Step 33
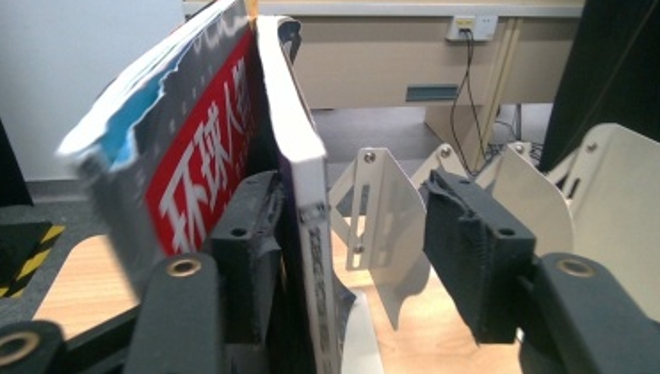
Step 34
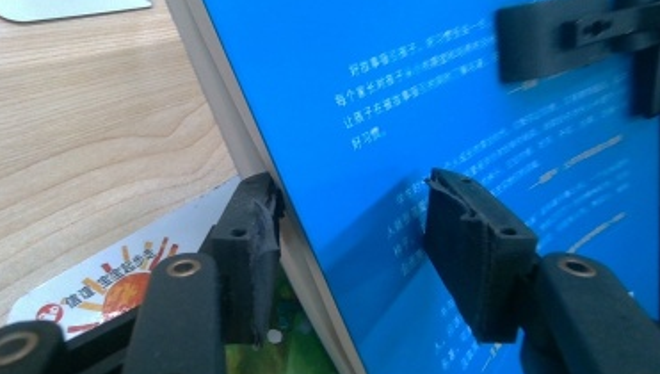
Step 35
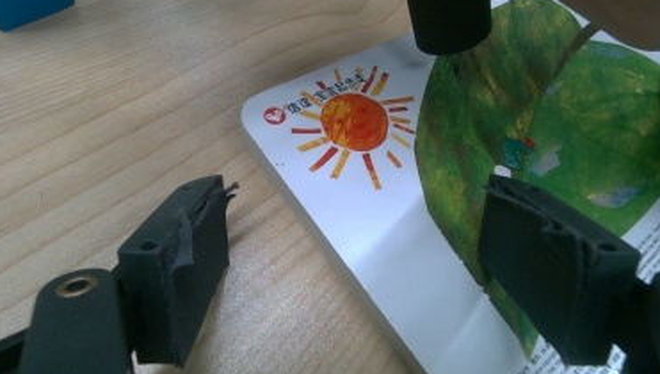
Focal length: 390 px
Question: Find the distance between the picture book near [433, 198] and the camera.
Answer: 0.4 feet

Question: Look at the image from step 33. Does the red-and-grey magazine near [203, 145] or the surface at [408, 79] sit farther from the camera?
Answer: The surface at [408, 79]

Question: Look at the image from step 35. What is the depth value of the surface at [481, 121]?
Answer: 0.4 feet

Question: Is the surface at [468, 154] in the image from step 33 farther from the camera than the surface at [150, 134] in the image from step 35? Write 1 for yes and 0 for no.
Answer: 1

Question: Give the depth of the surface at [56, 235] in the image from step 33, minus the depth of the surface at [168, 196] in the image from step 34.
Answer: 3.9 feet

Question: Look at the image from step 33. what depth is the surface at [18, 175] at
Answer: 4.6 feet

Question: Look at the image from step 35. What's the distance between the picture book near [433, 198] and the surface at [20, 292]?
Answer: 0.4 feet

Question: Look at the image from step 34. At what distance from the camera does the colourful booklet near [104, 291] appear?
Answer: 0.4 feet

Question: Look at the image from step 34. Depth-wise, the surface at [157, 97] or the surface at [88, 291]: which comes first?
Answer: The surface at [88, 291]

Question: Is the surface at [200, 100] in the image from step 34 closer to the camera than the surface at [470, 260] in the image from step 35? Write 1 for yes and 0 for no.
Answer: 0

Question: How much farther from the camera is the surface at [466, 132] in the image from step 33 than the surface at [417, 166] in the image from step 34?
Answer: 5.4 feet

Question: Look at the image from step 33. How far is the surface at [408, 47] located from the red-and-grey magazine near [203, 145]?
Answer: 4.8 feet

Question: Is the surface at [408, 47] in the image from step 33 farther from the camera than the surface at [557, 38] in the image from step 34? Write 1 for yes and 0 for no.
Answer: 1

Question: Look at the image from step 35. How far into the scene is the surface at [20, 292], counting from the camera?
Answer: 0.3 feet

